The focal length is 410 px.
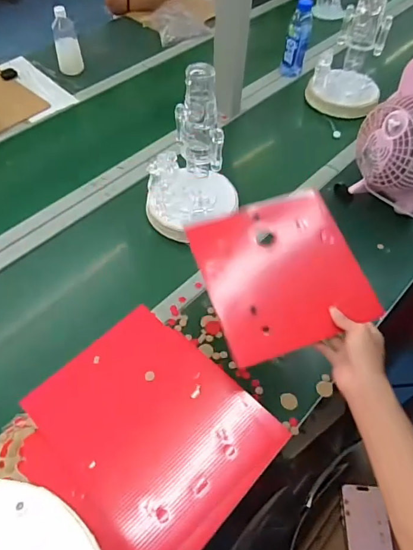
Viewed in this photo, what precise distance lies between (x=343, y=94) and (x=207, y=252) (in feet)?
2.893

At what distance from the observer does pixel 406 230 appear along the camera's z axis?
3.087 feet

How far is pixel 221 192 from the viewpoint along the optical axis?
95.1 centimetres

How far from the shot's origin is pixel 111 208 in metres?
1.000

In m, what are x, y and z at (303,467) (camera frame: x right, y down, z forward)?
(0.314, 0.627, 1.358)

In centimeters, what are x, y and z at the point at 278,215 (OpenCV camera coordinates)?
(11.0, -9.0, 63.0)

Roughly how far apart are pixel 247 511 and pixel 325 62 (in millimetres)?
1329

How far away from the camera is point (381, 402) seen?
472 mm

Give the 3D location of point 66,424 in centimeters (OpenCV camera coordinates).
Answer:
(-18.8, 20.2, 55.1)

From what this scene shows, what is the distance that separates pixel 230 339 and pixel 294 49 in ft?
3.611

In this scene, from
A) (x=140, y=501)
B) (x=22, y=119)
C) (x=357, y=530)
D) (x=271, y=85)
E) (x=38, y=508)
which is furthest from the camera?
(x=271, y=85)

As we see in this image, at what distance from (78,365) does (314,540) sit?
479 mm

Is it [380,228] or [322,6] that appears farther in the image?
[322,6]

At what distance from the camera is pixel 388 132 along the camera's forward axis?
866 millimetres

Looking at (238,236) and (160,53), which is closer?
(238,236)

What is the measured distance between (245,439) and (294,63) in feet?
3.949

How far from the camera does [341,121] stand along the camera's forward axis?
3.935ft

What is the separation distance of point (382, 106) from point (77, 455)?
895 millimetres

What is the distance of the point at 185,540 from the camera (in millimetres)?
487

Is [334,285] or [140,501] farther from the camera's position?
[334,285]

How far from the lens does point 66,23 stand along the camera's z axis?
3.917 feet

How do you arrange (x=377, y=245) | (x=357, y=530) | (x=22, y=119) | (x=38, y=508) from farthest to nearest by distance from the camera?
(x=22, y=119) > (x=377, y=245) > (x=357, y=530) > (x=38, y=508)

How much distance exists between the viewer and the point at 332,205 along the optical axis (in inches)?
39.84
